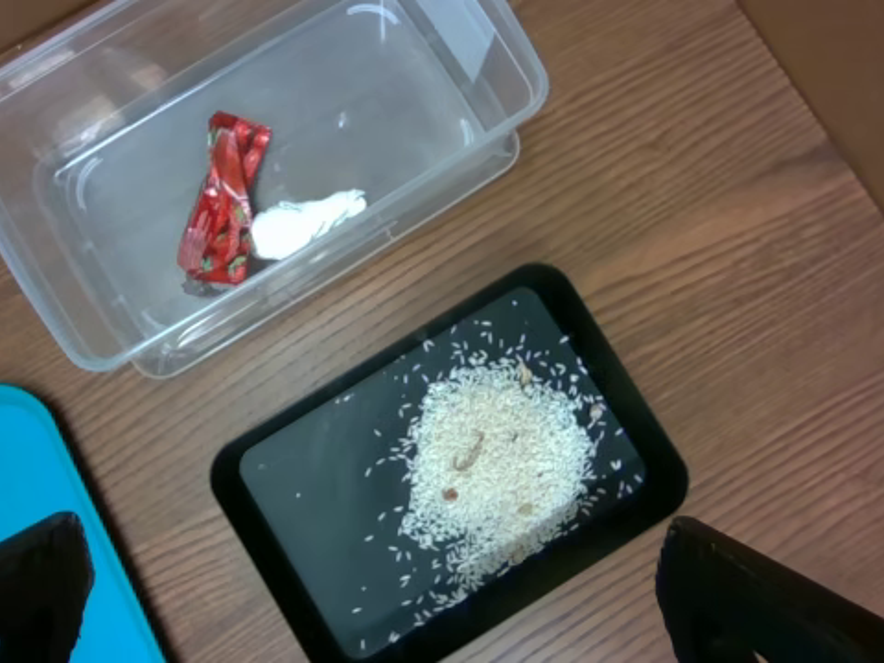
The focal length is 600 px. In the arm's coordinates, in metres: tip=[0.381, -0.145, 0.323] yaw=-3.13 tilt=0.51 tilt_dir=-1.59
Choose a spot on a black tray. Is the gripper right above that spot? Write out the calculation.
Black tray: at (284, 481)
Spot straight below the gripper: (364, 415)
Error right in the picture ~ -0.057 m
Error up in the picture ~ -0.047 m
Picture right, in the arm's axes = (cos(yaw), sin(yaw)) = (cos(-3.13), sin(-3.13)) = (-1.000, -0.012)
Picture up, in the arm's axes = (-sin(yaw), cos(yaw)) = (0.012, -1.000)
Move = error right * picture right + error up * picture up = -0.057 * (-1.000, -0.012) + (-0.047) * (0.012, -1.000) = (0.056, 0.048) m
Goal = tip + move = (0.381, -0.145) + (0.056, 0.048) = (0.437, -0.097) m
Distance to move = sqrt(0.056**2 + 0.048**2) = 0.074 m
Lined up (within 0.02 m)? 0.074 >= 0.02, so no
